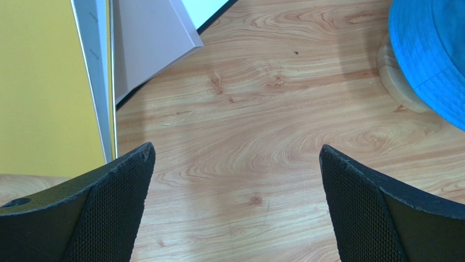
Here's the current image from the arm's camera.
If you were aiming the camera, would you swing it left or right to put the yellow board at column 27, row 127 dead centre? Format: JSON
Answer:
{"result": "left"}
Does the right side of the frame lie nearer to the round wooden stand at column 397, row 87 than the left side does? Format: JSON
Answer:
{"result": "yes"}
